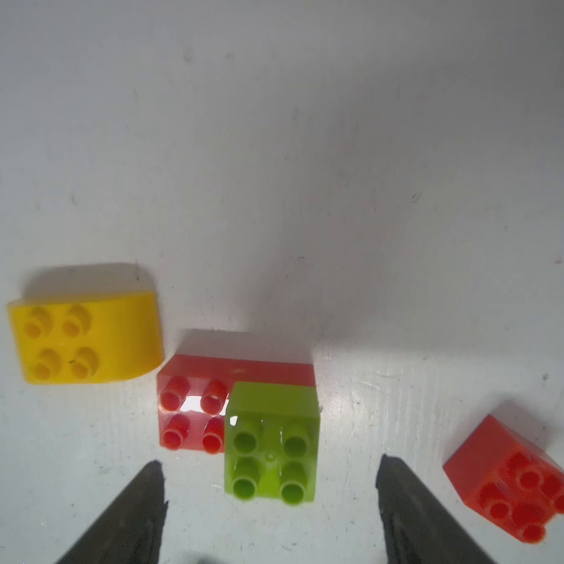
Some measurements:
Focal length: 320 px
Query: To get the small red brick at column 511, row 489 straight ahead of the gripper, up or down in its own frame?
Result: It's down in the gripper's frame.
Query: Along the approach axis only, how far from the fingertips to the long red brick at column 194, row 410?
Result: Approximately 3.2 cm.
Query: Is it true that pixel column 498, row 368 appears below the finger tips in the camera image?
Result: No.
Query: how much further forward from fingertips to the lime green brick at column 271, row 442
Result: 1.3 cm in the pointing direction.
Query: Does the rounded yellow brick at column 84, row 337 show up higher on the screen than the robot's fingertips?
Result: Yes.
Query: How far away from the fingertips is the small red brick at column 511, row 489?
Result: My estimate: 10.8 cm.
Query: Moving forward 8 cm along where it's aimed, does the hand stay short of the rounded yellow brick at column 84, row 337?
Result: no
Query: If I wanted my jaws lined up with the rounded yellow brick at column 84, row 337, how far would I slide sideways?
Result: Approximately 6.9 cm left.
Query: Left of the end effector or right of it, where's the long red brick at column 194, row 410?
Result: Left, I think.
